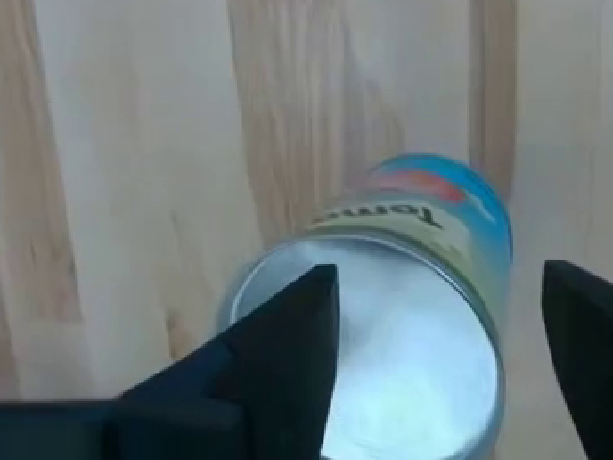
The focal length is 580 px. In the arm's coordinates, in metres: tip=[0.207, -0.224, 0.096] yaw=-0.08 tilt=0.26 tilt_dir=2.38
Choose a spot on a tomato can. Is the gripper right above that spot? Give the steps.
Tomato can: pixel (389, 332)
Spot straight below the gripper: (444, 270)
Offset right in the picture ≈ -0.011 m
Offset up in the picture ≈ -0.013 m
Picture right, in the arm's axes = (cos(yaw), sin(yaw)) = (cos(-0.08), sin(-0.08)) = (0.997, -0.080)
Picture up, in the arm's axes = (-sin(yaw), cos(yaw)) = (0.080, 0.997)
Move = offset right × picture right + offset up × picture up = -0.011 × (0.997, -0.080) + (-0.013) × (0.080, 0.997) = (-0.012, -0.012) m
Goal = tip + move = (0.207, -0.224) + (-0.012, -0.012) = (0.195, -0.236) m
Length of the move = √((-0.012)² + (-0.012)²) = 0.017 m
Lined up (within 0.02 m)? 0.017 < 0.02, so yes
